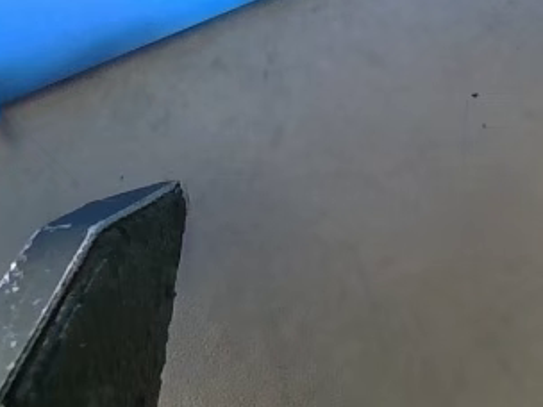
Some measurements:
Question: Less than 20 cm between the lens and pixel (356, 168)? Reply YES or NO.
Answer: YES

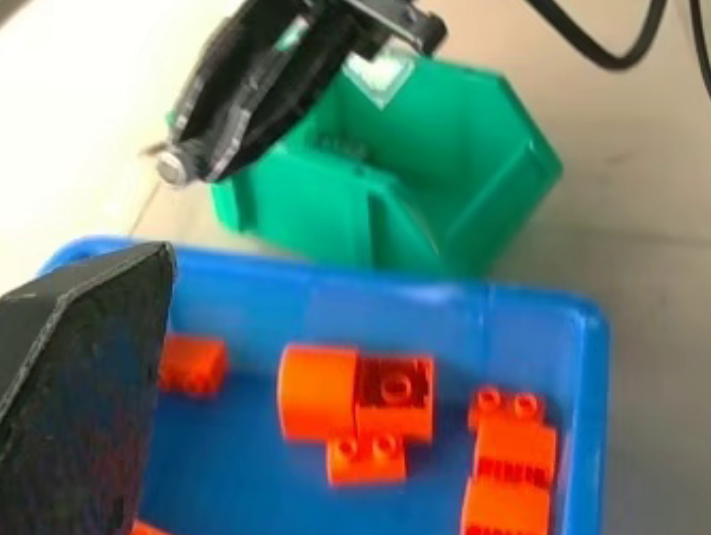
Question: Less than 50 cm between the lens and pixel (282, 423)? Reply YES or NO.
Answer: YES

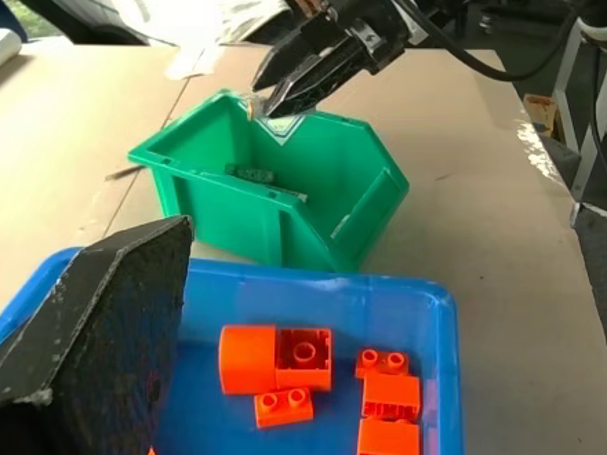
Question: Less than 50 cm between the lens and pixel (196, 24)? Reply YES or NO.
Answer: NO

